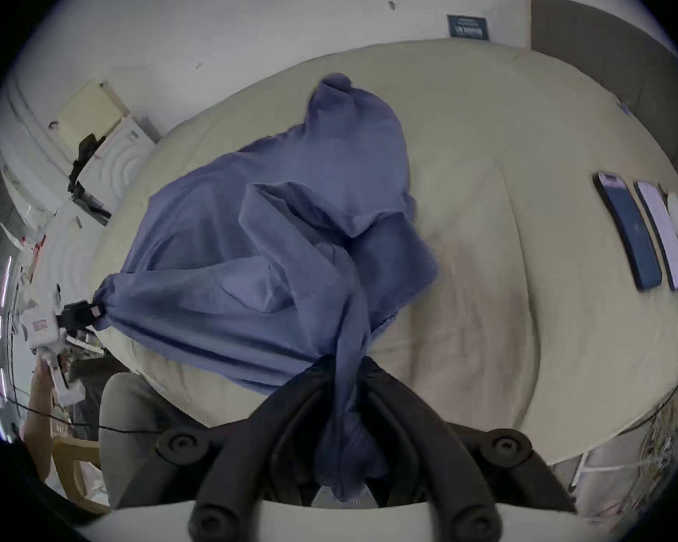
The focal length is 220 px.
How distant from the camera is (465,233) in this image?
15.6cm

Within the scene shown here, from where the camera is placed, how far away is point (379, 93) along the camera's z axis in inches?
11.23

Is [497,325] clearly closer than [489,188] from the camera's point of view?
Yes

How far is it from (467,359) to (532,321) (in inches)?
2.29

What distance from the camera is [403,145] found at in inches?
8.24

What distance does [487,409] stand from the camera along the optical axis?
104mm

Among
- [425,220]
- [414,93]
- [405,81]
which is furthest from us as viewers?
[405,81]

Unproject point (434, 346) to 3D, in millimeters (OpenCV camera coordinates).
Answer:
(64, 52, 135)

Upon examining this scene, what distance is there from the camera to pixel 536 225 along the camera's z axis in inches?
5.33

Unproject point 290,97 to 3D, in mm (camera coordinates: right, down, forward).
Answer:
(-117, -401, 397)

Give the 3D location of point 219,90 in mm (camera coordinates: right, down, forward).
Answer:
(-657, -953, 797)

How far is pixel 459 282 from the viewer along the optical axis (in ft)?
0.473

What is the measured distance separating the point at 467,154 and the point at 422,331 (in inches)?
7.36

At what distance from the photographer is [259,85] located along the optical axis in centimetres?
62.9

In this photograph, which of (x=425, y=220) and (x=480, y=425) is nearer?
(x=480, y=425)

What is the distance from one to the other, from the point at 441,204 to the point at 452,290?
0.078 meters

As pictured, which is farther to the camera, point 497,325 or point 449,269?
point 449,269

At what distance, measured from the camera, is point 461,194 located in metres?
0.169

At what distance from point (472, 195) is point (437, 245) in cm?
6.4

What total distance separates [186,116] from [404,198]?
1.536 metres

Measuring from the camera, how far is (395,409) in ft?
0.202

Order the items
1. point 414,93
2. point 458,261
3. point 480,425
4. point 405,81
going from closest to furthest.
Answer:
point 480,425 → point 458,261 → point 414,93 → point 405,81

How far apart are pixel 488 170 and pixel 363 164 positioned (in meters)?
0.130
